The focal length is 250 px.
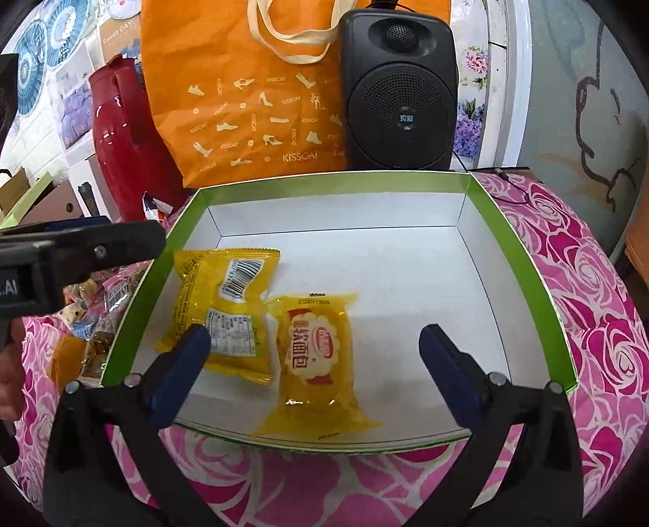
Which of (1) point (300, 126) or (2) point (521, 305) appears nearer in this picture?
(2) point (521, 305)

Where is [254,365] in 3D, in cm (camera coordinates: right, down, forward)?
(-3.9, 7.4, 15.3)

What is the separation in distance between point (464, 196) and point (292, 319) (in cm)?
20.5

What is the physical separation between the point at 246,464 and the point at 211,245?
0.702 feet

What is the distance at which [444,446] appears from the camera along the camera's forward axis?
0.354ft

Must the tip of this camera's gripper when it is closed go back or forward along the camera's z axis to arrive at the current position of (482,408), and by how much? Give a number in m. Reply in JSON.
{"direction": "back", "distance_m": 0.076}

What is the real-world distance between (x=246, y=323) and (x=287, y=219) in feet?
0.40

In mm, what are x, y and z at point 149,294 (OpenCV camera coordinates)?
(-122, 29, 155)

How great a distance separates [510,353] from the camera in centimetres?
13.3

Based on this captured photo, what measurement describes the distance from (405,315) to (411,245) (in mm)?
80

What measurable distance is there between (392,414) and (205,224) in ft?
0.79

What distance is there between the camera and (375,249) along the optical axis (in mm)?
237

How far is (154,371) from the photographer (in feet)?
0.22

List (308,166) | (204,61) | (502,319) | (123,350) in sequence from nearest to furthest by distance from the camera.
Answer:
(123,350) → (502,319) → (204,61) → (308,166)

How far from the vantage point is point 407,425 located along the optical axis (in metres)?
0.13

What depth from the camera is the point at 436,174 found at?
0.20 metres

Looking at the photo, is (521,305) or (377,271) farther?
(377,271)

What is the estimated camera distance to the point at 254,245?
0.862 ft

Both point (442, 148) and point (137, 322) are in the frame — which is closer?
point (137, 322)

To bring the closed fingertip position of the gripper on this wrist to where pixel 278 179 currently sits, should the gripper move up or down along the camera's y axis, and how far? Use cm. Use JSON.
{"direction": "up", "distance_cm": 10.7}

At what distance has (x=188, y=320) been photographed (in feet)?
0.48

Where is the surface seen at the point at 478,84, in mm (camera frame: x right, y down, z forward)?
(268, -277, 266)

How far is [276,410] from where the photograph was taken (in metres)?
0.14

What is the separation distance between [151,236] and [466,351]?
0.21 meters

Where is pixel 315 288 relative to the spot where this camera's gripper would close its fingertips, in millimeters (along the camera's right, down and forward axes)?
(1, -8, 85)

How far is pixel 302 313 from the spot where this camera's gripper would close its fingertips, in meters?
0.02

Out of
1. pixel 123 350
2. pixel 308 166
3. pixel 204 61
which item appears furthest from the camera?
pixel 308 166
